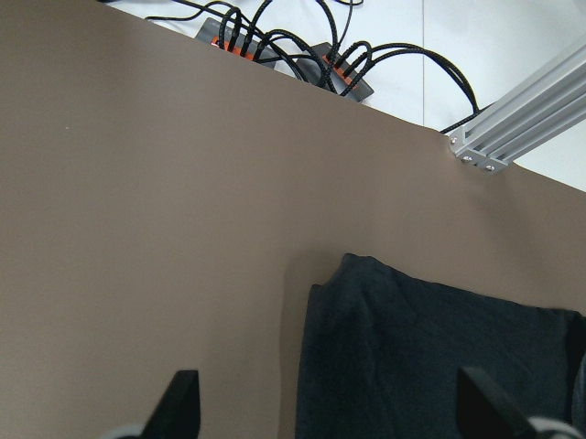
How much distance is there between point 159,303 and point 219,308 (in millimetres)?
44

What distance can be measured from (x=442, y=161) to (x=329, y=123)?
0.14 m

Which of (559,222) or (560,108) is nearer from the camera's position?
(560,108)

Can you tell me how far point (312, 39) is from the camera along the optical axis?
0.58m

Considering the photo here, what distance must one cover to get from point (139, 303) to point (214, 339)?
6.0cm

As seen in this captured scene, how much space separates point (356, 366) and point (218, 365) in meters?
0.11

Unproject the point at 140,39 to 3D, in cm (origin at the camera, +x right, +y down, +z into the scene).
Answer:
(-13.8, -16.5, 38.4)

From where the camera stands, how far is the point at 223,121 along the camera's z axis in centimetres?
38.8

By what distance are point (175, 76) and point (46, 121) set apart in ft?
0.38

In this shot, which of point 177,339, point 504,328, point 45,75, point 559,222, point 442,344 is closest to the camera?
point 177,339

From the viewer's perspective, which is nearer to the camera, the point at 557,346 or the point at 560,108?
the point at 560,108

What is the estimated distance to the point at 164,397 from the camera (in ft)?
0.41

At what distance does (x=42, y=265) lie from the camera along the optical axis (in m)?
0.29

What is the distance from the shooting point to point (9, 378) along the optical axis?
0.25m

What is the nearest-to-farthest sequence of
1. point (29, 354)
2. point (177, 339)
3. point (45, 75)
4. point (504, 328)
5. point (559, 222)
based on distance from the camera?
point (29, 354) < point (177, 339) < point (45, 75) < point (504, 328) < point (559, 222)

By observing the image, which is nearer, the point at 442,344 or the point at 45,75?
the point at 45,75

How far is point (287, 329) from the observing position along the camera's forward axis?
0.34 metres

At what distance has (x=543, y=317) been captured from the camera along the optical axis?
1.479 feet

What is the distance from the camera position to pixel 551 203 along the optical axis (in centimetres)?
53.0

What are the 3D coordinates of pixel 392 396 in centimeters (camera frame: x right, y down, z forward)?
(8.0, 14.2, 34.5)

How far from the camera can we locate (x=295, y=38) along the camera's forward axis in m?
0.45

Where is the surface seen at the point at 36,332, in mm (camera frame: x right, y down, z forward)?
(-164, 71, 270)

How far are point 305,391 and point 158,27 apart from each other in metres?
0.34
